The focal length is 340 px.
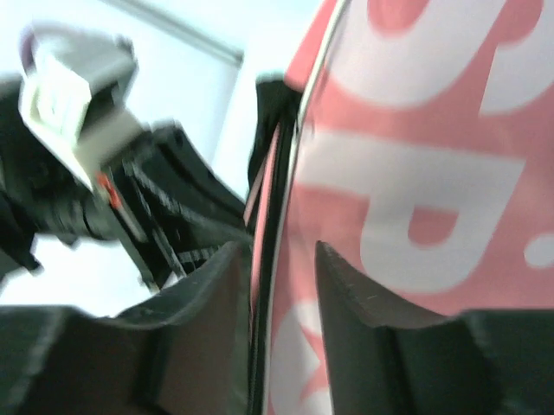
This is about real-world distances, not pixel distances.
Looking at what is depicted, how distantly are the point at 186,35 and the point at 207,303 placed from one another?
859mm

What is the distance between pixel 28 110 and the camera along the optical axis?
17.4 cm

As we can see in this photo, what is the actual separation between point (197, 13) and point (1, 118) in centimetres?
61.7

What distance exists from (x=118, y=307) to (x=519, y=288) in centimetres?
85.0

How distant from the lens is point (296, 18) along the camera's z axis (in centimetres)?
58.8

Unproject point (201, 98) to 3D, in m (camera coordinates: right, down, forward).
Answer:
(-0.197, -0.276, 0.834)

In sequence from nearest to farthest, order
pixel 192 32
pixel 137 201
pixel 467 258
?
pixel 467 258 < pixel 137 201 < pixel 192 32

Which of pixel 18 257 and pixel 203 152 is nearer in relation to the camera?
pixel 18 257

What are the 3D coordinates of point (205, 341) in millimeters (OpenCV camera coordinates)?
(-17, 30, 77)

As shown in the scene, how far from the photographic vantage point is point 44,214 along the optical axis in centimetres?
23.4

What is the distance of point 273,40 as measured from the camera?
68.5 cm

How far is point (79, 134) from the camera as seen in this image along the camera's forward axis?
176mm

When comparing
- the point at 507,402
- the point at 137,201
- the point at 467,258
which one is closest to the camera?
the point at 507,402

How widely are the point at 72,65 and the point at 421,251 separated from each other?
195 mm

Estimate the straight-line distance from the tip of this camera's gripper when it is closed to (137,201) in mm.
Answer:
99

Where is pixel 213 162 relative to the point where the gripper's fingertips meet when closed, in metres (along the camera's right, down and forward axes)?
(-0.161, -0.129, 0.664)

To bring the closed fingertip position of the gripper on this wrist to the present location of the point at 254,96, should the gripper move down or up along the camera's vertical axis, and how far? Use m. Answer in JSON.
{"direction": "up", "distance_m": 0.255}

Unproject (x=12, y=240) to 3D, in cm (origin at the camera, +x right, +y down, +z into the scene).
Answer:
(-18.5, 2.1, 23.1)

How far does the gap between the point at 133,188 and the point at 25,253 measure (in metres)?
0.114

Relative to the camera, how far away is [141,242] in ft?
0.696

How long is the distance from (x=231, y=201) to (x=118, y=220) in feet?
0.228

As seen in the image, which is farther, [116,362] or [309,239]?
[309,239]

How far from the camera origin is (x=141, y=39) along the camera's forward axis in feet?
2.450

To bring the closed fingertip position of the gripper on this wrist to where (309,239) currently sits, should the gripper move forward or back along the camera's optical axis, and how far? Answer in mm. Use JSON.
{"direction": "forward", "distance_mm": 25}

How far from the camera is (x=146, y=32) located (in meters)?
0.749

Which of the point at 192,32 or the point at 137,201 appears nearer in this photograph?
the point at 137,201

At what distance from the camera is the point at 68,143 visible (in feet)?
0.575
